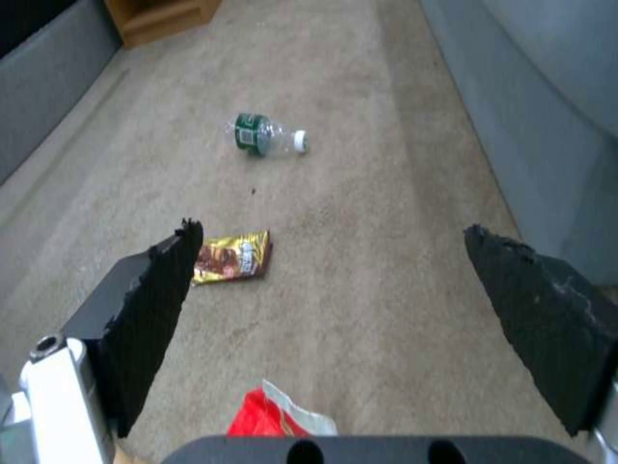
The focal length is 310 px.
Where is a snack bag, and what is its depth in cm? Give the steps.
Position in the image: (228, 258)
Opposite edges: (229, 237), (234, 278)
Span in pixels = sqrt((234 - 229)**2 + (278 - 237)**2) = 41 px
True span ~ 7.1 cm
Depth = focal length * true span / span in pixels = 310 * 7.1 / 41 = 53.7 cm
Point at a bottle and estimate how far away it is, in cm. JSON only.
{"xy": [261, 136], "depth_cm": 63.7}
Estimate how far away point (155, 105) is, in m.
0.977
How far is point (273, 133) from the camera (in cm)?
64.1
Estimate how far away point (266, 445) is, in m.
0.049
